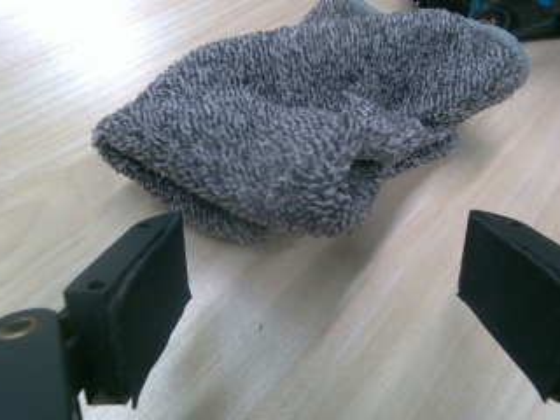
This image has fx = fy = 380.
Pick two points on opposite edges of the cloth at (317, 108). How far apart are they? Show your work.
Real size: about 7.0 cm
Opposite edges: (259, 32), (377, 188)
Apparent size = sqrt((377 - 259)^2 + (188 - 32)^2) = 196 px
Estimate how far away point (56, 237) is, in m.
0.138
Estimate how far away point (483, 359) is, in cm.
13.1
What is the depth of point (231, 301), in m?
0.133
